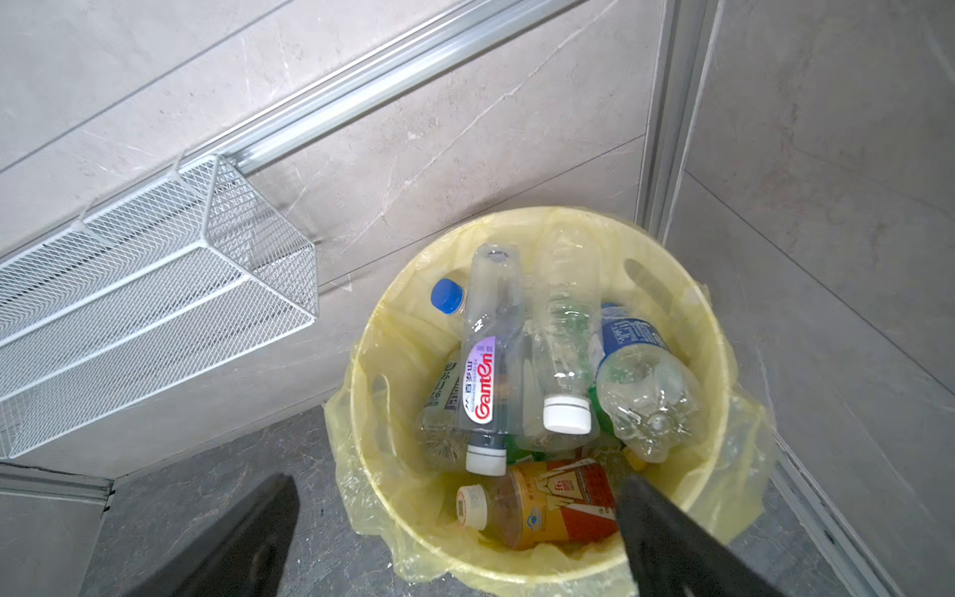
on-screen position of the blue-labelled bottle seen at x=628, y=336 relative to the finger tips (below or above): Above
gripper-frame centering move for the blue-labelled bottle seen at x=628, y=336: 5.1 inches to the right and 1.8 inches down
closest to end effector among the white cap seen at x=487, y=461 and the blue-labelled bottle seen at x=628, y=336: The white cap
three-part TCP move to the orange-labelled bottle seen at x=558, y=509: 3.3 inches to the right, 6.8 inches down and 4.1 inches forward
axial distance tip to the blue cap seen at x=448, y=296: 9.4 inches
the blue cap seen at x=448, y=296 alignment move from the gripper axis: 0.2 inches to the left and 2.4 inches down
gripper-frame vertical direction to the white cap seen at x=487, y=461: Down
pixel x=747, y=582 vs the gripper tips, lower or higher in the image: Lower
